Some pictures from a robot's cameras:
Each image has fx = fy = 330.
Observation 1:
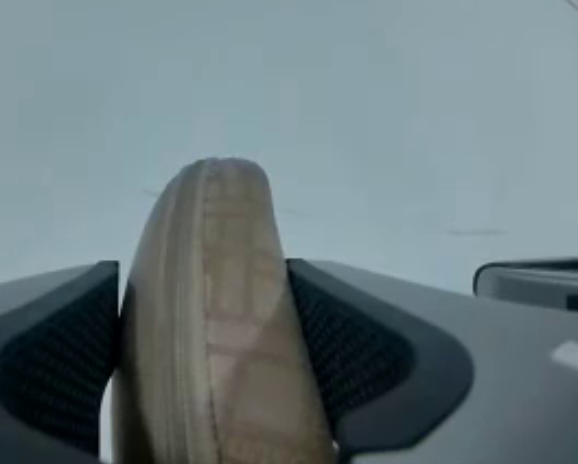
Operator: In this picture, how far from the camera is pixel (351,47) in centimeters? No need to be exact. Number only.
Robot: 67
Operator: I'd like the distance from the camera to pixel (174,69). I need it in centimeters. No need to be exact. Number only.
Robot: 51
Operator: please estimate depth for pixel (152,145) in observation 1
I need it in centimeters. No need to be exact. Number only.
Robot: 52
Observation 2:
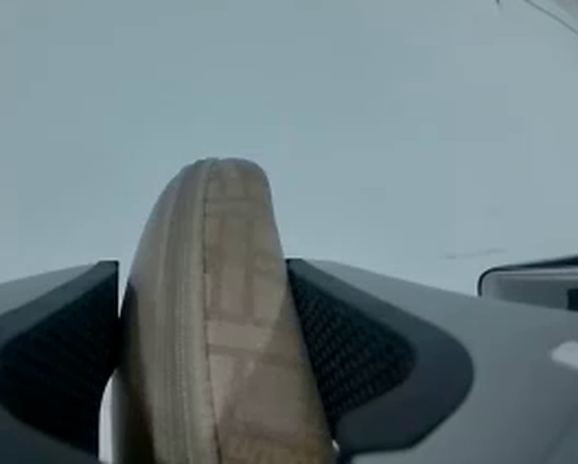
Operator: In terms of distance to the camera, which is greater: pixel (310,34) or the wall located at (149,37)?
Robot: pixel (310,34)
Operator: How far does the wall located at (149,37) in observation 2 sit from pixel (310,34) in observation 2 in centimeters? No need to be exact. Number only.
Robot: 40
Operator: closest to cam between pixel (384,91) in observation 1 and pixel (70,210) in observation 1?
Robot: pixel (70,210) in observation 1
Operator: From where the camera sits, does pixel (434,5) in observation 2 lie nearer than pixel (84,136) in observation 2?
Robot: Nope
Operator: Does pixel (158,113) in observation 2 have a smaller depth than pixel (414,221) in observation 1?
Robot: Yep
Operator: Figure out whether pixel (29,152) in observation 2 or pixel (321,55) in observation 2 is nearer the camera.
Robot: pixel (29,152) in observation 2
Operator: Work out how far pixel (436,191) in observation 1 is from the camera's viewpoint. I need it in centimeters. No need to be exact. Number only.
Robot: 83
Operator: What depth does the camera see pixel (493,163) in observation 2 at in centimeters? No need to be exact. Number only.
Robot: 100
